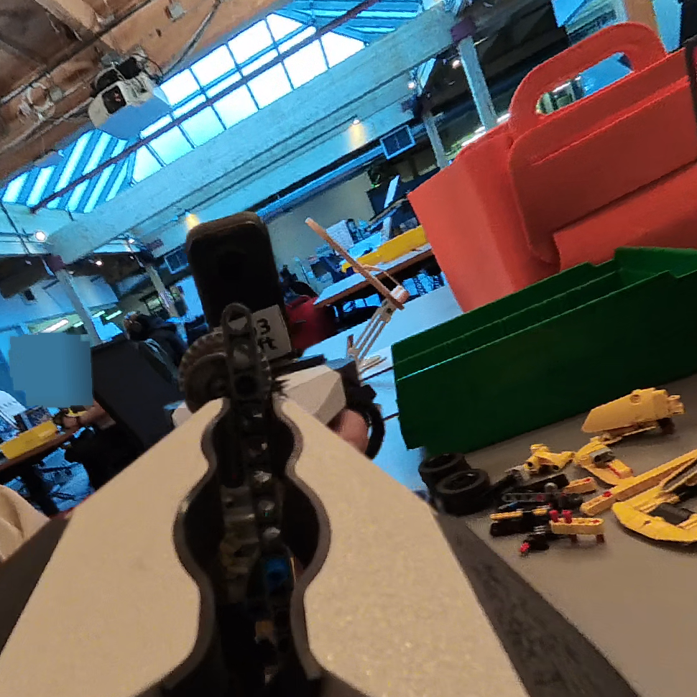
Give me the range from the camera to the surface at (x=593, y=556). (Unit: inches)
14.7 inches
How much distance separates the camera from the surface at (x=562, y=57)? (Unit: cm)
78.6 centimeters
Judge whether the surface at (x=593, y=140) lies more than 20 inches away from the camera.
yes
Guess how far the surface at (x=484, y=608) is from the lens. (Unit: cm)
7.7 centimeters
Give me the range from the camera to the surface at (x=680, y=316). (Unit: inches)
22.7 inches
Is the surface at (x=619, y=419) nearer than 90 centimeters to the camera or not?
yes
